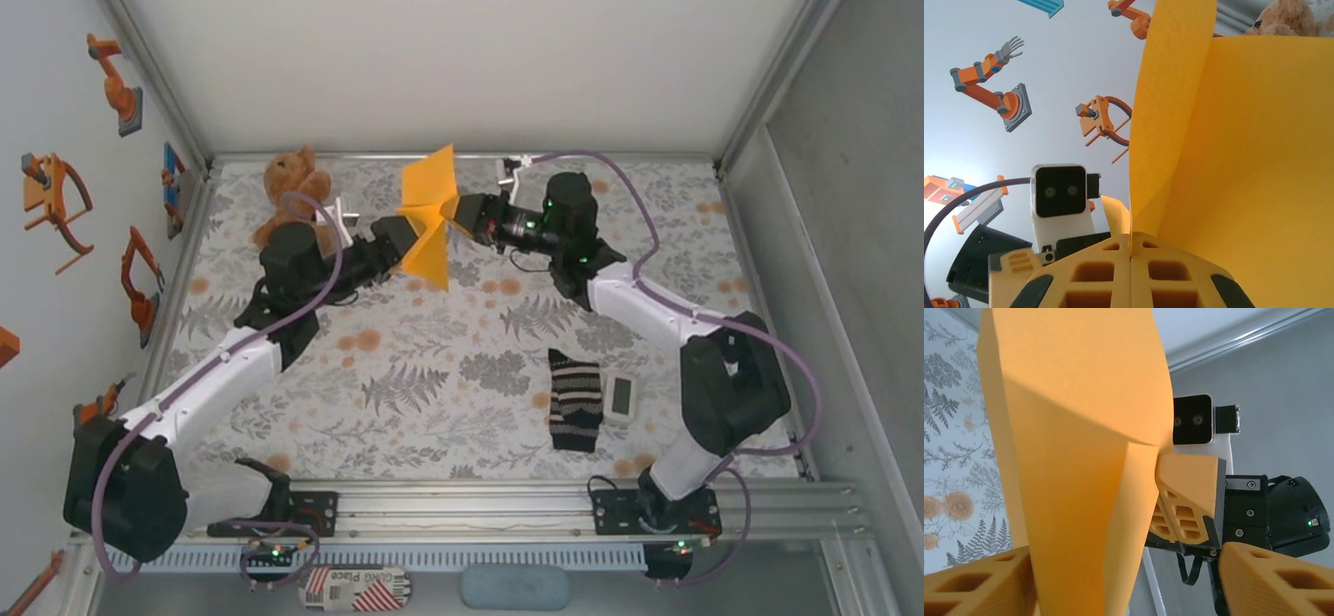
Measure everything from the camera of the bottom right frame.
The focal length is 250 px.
camera to the paper plane seen at <1077, 468> distance pls Answer: Maybe 78 millimetres.
Pick the farther one: the point at <1004, 556> or the point at <1300, 502>. Answer: The point at <1300, 502> is further.
What's the range from the camera to the point at <1275, 575>? Answer: About 66 millimetres from the camera.
The point at <989, 458> farther than the point at <1060, 532> by? Answer: Around 332 millimetres deeper.
Which is further off, the point at <1275, 451> or the point at <1026, 587>? Answer: My answer is the point at <1275, 451>.
What distance is there between the paper plane seen at <1077, 468> and the point at <1275, 575>? Answer: Best guess: 62 millimetres.
how far the point at <989, 458> from the point at <1026, 587> Answer: Around 381 millimetres.
